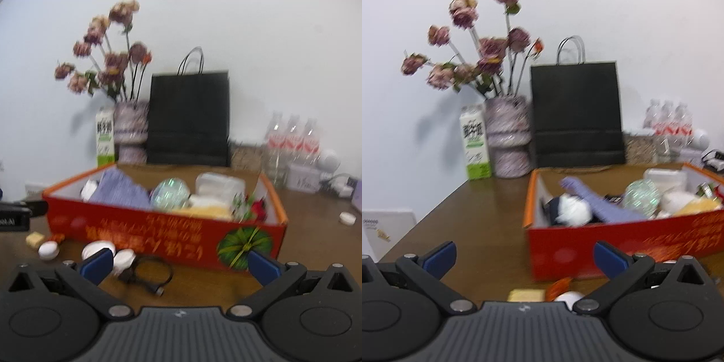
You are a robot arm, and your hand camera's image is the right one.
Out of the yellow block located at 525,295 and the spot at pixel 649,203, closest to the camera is the yellow block located at 525,295.
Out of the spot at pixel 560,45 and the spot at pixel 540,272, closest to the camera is the spot at pixel 540,272.
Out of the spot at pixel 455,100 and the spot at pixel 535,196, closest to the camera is the spot at pixel 535,196.
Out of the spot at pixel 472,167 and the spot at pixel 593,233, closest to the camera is the spot at pixel 593,233.
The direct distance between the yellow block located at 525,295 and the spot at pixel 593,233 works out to 8.8 centimetres.
